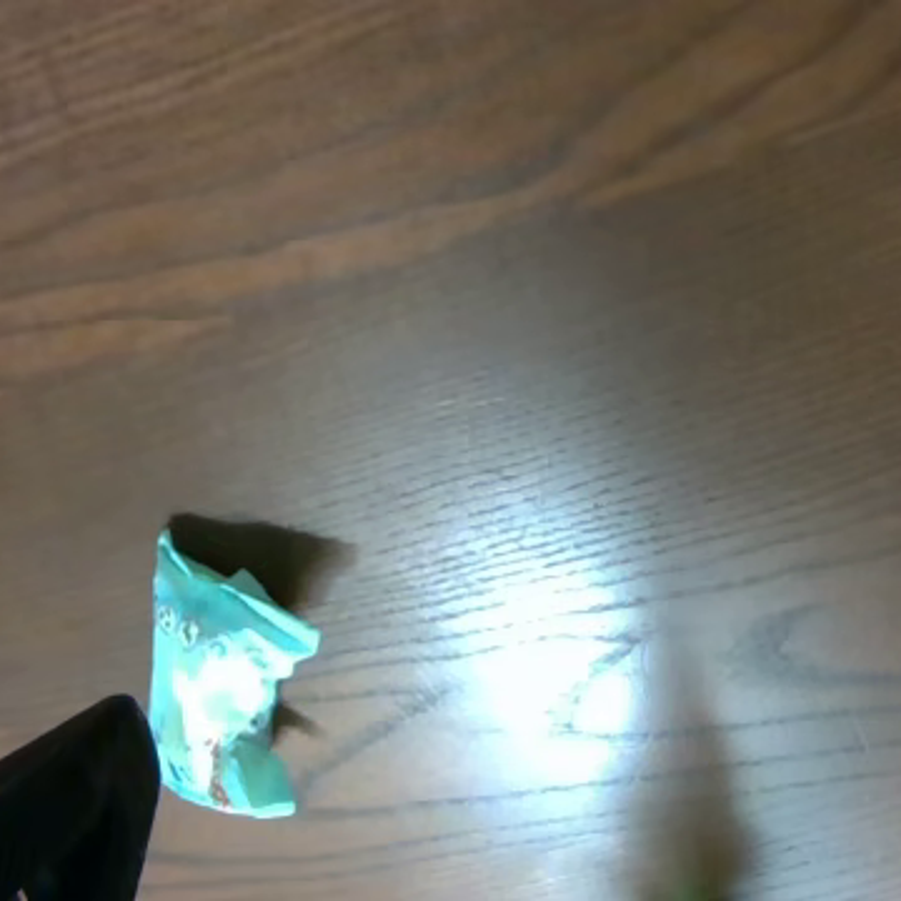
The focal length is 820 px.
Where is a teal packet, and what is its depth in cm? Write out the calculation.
Location: (234, 641)
Edge pixels: (211, 806), (241, 570)
Apparent size = sqrt((241 - 211)^2 + (806 - 570)^2) = 238 px
Real size ≈ 10.0 cm
Depth = focal length * real size / apparent size = 820 * 10.0 / 238 = 34.5 cm
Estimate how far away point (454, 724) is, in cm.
36.9
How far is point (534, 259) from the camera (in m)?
0.300
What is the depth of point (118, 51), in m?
0.287
